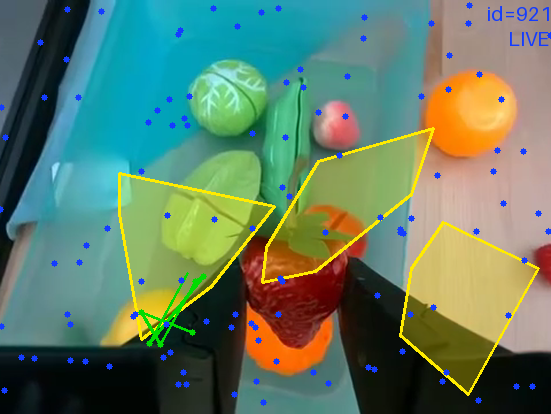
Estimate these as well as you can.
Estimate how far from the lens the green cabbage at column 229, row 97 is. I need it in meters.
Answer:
0.232
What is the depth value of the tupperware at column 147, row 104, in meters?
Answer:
0.273
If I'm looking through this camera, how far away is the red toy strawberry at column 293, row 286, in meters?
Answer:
0.090
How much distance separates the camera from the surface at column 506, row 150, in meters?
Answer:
0.271
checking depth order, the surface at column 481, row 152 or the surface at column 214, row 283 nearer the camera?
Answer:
surface at column 214, row 283
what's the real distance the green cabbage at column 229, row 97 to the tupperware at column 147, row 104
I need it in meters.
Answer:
0.078
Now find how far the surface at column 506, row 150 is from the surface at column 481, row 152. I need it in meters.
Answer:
0.036
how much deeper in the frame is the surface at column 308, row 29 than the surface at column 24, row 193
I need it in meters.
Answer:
0.039
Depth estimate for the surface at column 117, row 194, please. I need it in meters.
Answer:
0.255
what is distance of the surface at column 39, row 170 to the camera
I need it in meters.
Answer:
0.242
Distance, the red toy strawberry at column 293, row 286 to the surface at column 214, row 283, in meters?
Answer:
0.019
